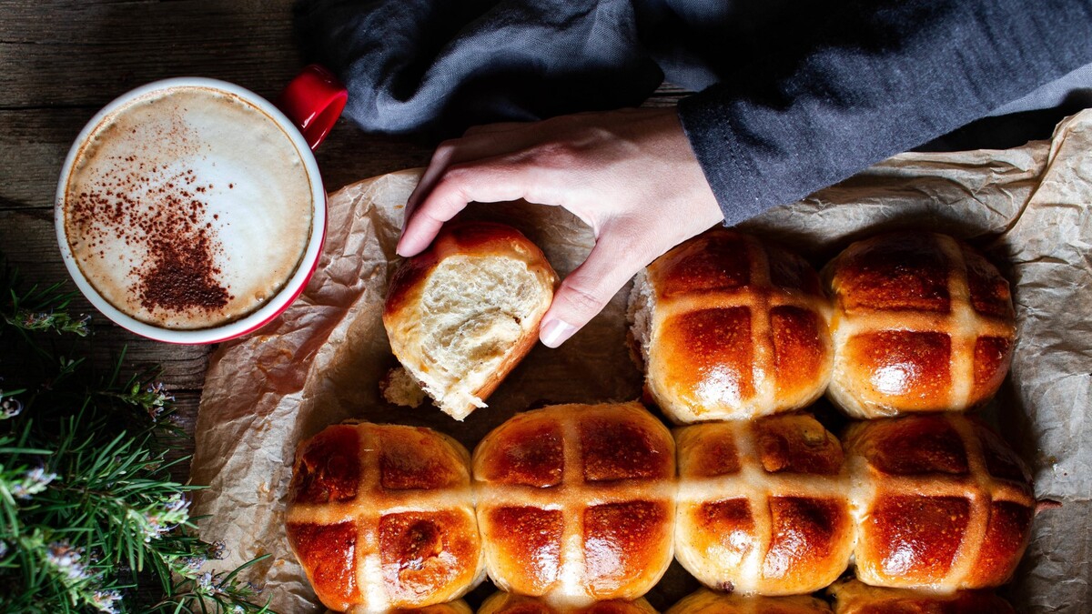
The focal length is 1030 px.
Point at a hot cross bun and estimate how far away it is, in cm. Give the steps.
Location: (577, 503)
Edges: (487, 564), (671, 437)
Size in the image = √((671 − 487)² + (564 − 437)²) = 224 px
Physical size ≈ 8.5 cm
Depth = focal length × physical size / size in the image = 1030 × 8.5 / 224 = 39.1 cm
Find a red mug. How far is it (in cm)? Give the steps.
Location: (197, 205)
Edges: (85, 294), (343, 88)
Size in the image = √((343 − 85)² + (294 − 88)²) = 330 px
Physical size ≈ 11.6 cm
Depth = focal length × physical size / size in the image = 1030 × 11.6 / 330 = 36.2 cm
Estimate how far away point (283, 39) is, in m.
0.445
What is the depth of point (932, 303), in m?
0.405
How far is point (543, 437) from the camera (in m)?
0.398
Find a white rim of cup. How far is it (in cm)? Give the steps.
Location: (269, 304)
Edges: (69, 151), (309, 277)
Size in the image = √((309 − 69)² + (277 − 151)²) = 271 px
Physical size ≈ 9.5 cm
Depth = focal length × physical size / size in the image = 1030 × 9.5 / 271 = 36.1 cm
